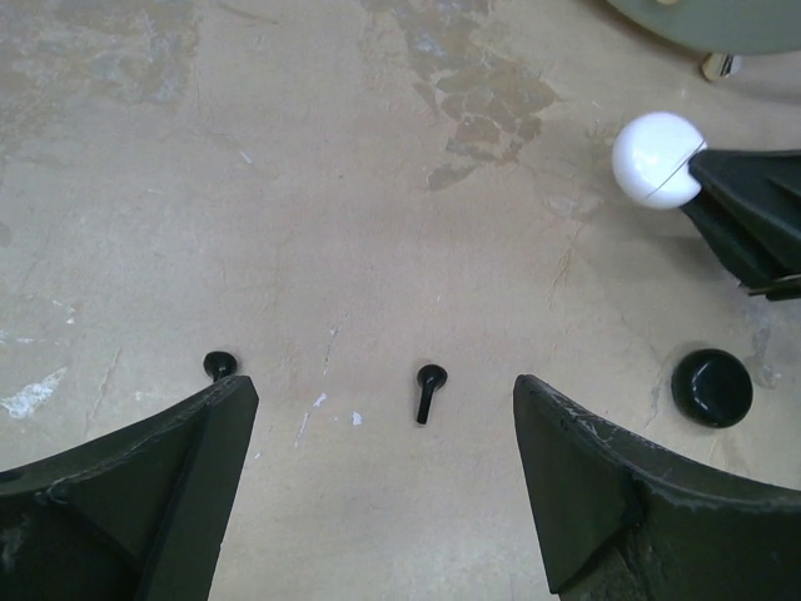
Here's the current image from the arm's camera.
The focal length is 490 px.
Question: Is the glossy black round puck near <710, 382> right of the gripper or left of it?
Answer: Right

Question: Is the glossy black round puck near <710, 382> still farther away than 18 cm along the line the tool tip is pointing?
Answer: No

